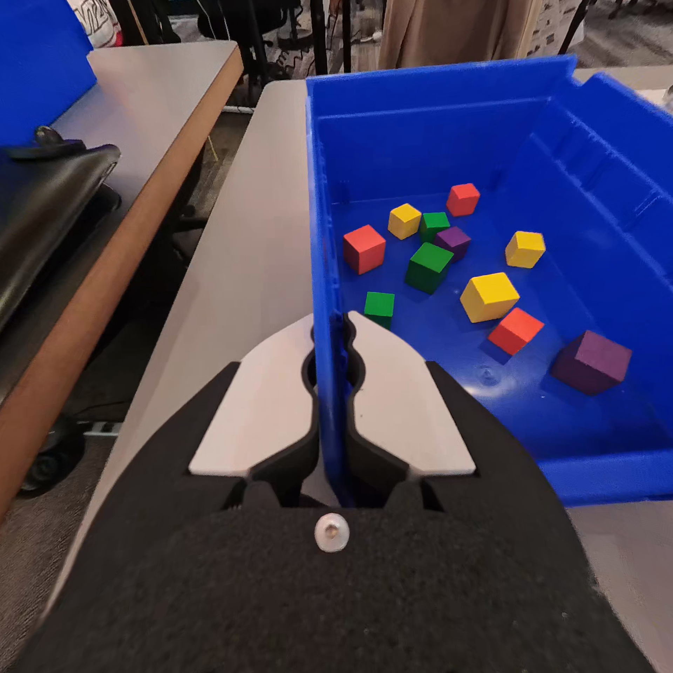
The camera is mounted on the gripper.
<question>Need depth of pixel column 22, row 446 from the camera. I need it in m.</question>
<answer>roughly 0.154 m</answer>
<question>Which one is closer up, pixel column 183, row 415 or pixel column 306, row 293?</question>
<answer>pixel column 183, row 415</answer>
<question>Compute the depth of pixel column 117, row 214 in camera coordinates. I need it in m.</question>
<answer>roughly 0.227 m</answer>
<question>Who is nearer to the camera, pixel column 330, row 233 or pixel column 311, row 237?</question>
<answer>pixel column 311, row 237</answer>
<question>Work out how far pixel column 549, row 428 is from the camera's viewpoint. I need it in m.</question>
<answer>roughly 0.173 m</answer>
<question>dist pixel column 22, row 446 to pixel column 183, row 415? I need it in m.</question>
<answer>roughly 0.158 m</answer>
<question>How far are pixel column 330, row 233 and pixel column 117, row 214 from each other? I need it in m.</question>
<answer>roughly 0.182 m</answer>
